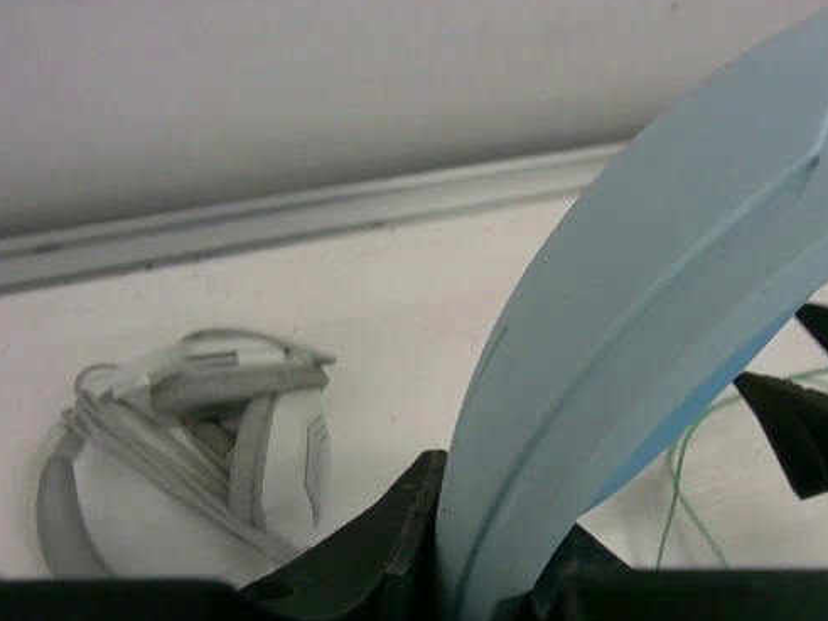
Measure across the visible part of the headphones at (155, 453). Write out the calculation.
True size ≈ 18.3 cm
Edge pixels: (52, 450), (327, 458)
Size in the image = sqrt((327 - 52)^2 + (458 - 450)^2) = 275 px
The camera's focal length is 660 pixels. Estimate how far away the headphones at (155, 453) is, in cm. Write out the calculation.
Distance = focal length * true size / size in the image = 660 * 18.3 / 275 = 43.9 cm
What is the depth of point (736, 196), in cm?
7.3
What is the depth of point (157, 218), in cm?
55.6
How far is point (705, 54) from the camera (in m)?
0.59
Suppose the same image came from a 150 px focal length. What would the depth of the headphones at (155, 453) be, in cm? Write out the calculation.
Distance = focal length * true size / size in the image = 150 * 18.3 / 275 = 10.0 cm
